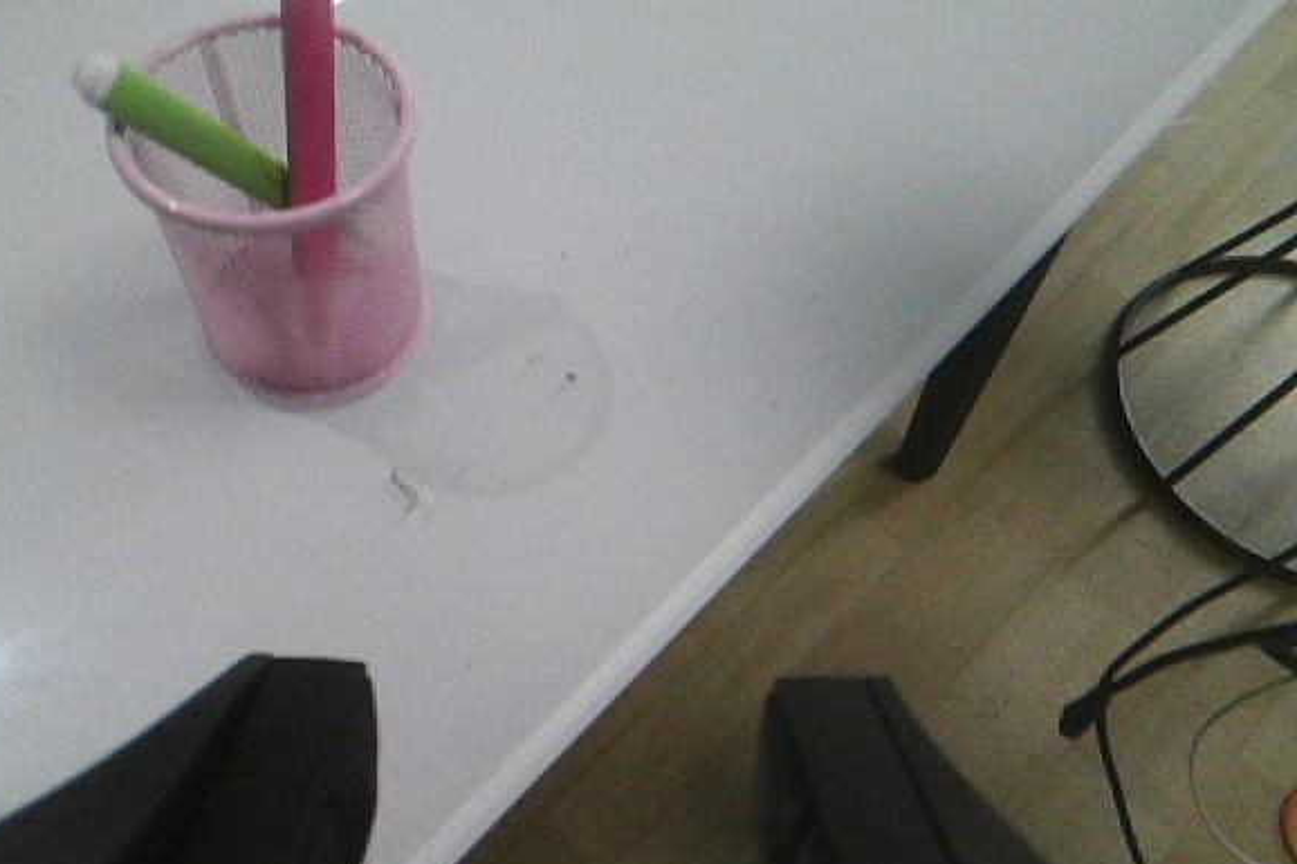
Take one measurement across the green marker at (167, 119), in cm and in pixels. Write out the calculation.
Real span ≈ 7.1 cm
Opposite edges: (76, 64), (286, 190)
Span in pixels = √((286 - 76)² + (190 - 64)²) = 245 px
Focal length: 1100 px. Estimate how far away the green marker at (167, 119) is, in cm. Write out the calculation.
Distance from the camera = focal length · real span / span in pixels = 1100 · 7.1 / 245 = 31.9 cm
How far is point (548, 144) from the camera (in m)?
0.457
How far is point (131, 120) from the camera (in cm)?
31.7
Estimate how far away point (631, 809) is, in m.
1.082
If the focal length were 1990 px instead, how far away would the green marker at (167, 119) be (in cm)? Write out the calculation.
Distance from the camera = focal length · real span / span in pixels = 1990 · 7.1 / 245 = 57.7 cm
